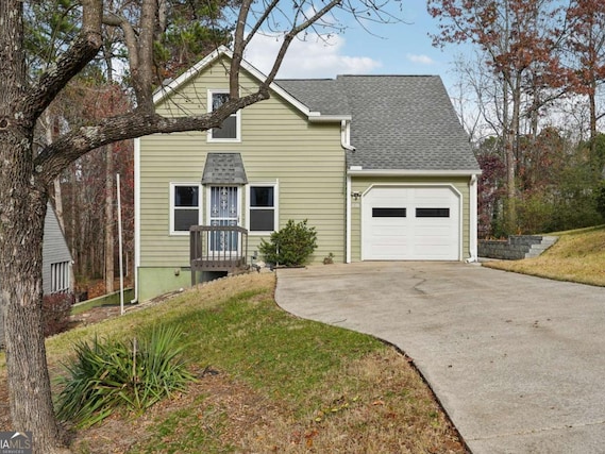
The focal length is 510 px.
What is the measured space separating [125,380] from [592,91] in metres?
23.5

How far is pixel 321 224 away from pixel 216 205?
3037 millimetres

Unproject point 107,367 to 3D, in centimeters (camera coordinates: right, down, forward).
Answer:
(-190, 137, 500)

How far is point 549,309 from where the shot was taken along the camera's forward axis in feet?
22.7

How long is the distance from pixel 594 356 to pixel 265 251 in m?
10.1

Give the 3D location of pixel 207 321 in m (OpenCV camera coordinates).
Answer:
(-1.46, 1.46, 7.91)

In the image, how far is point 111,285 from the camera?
25452 mm

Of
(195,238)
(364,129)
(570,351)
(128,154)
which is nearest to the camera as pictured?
(570,351)

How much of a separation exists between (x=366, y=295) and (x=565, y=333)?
3697mm

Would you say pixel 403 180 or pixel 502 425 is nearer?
pixel 502 425

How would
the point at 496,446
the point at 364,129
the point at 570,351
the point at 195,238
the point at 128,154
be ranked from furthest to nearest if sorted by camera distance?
the point at 128,154 → the point at 364,129 → the point at 195,238 → the point at 570,351 → the point at 496,446

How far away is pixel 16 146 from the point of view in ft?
12.4

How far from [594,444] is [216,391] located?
10.6 feet

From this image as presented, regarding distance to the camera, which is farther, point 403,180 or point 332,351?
point 403,180

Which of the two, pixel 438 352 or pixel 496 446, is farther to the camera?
pixel 438 352

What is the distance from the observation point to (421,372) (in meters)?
4.63

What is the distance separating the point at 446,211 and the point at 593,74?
12940 mm

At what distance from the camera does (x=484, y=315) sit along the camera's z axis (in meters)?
6.80

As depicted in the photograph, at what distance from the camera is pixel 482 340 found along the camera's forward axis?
220 inches

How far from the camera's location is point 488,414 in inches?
149

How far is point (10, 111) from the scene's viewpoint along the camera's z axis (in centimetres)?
377

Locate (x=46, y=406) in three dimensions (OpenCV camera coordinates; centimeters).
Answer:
(-196, 137, 392)

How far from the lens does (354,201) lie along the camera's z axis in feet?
47.6
